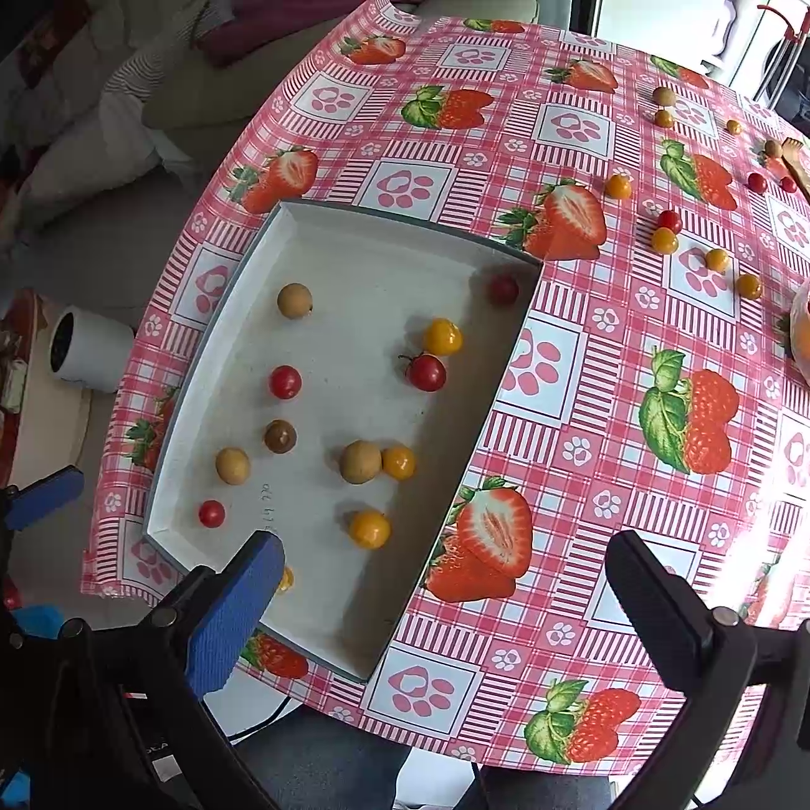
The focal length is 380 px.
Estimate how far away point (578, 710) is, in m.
0.216
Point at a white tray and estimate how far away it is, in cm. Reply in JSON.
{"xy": [377, 274], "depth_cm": 26.2}
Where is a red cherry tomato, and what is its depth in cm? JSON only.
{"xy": [284, 381], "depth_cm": 24.0}
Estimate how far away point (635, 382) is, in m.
0.239
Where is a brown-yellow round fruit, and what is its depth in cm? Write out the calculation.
Pixel: (360, 465)
Edge pixels: (360, 440), (360, 483)
Span in pixels = 483 − 440 = 43 px
Physical span ≈ 2.6 cm
Depth = focal length × physical span ÷ span in pixels = 380 × 2.6 ÷ 43 = 23.0 cm
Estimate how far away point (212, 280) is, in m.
0.270
